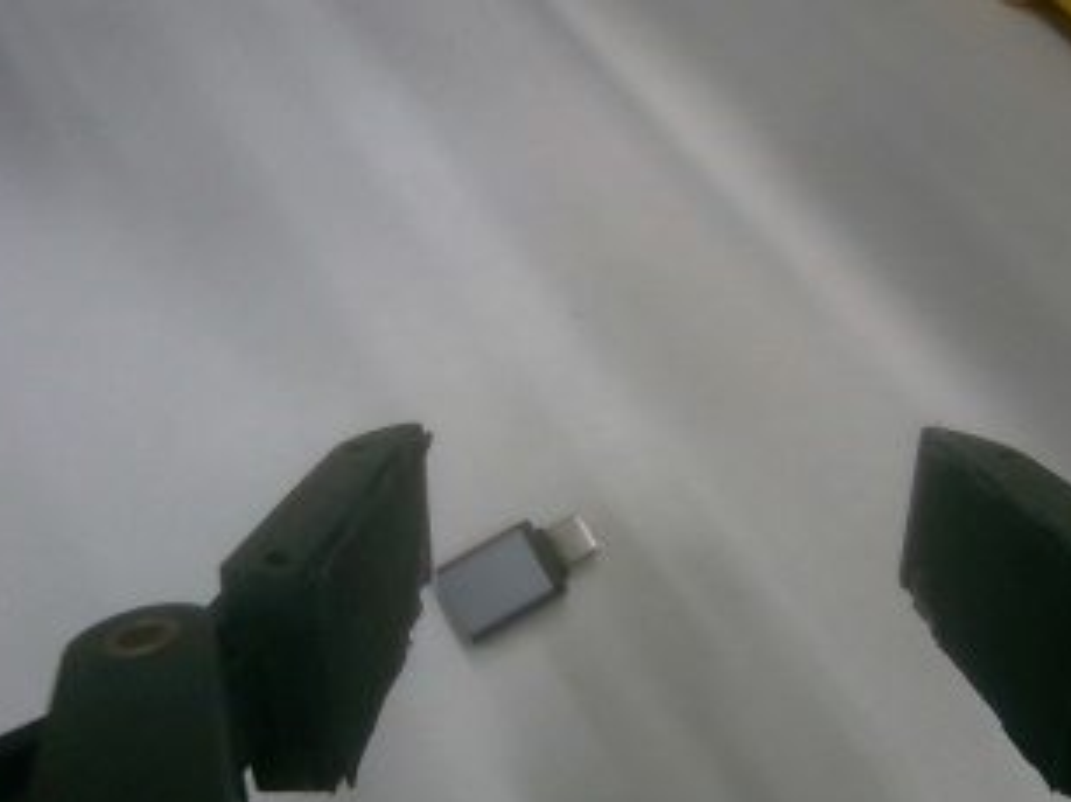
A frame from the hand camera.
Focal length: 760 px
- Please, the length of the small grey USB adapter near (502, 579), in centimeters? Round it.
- 3 centimeters
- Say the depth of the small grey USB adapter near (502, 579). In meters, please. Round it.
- 0.13 meters
